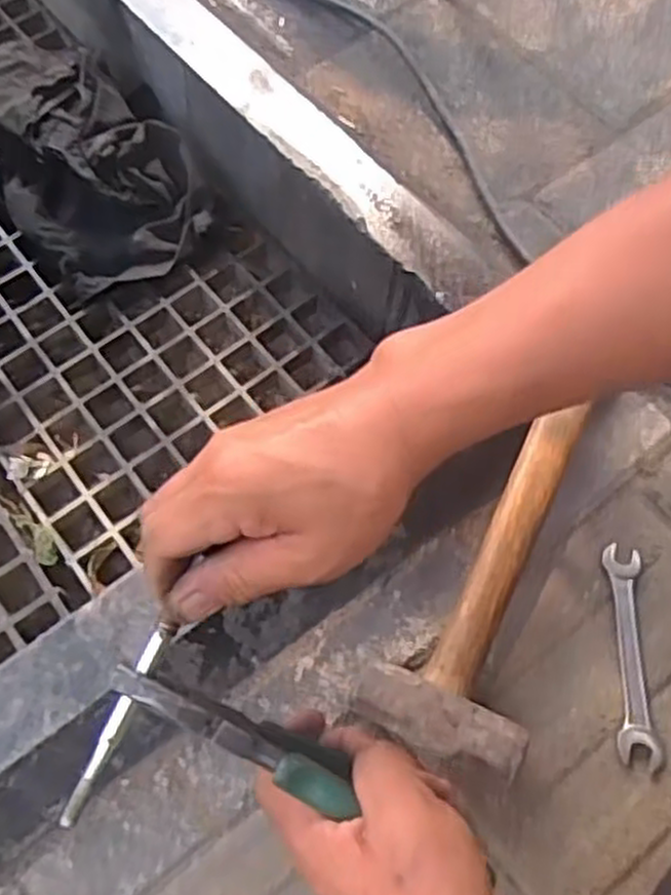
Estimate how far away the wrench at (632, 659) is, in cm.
55.0
